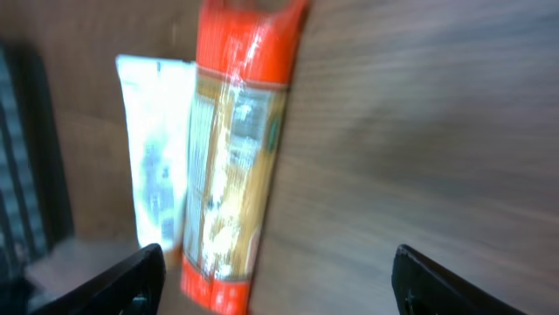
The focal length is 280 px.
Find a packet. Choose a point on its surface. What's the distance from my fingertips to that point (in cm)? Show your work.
Where the fingertips would meet: at (276, 260), depth ≈ 9.5 cm
Packet: at (247, 38), depth ≈ 19.4 cm
Forward = object depth − fingertip depth = 19.4 − 9.5 = 9.9 cm
Right of the fingertips ≈ -2.0 cm
Down from the fingertips ≈ -11.5 cm
Straight-line distance = √(forward² + right² + down²) = √(9.9² + (-2.0)² + (-11.5)²) = 15.3 cm
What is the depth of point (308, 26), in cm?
20.6
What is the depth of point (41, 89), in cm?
42.7
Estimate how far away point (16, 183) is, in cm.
40.6
